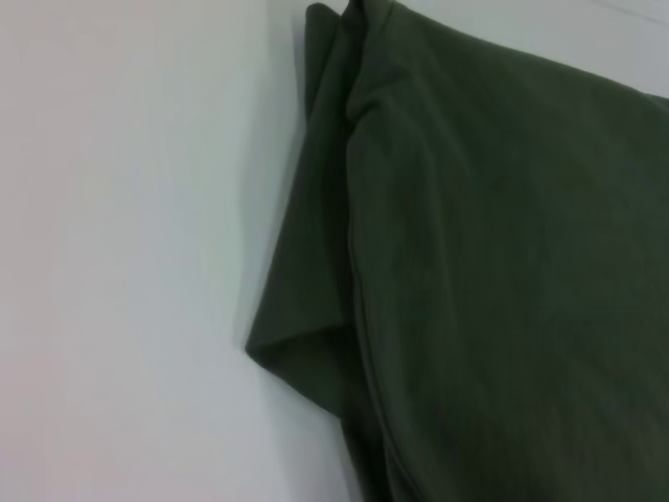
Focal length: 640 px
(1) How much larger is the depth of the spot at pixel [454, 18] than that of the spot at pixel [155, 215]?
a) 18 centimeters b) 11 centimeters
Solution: b) 11 centimeters
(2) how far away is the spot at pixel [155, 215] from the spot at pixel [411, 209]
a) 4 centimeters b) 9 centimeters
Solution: b) 9 centimeters
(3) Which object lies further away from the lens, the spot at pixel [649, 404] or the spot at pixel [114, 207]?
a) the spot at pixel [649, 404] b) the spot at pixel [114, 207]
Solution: a) the spot at pixel [649, 404]
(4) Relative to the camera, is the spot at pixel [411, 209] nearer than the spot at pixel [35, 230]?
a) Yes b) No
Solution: b) No
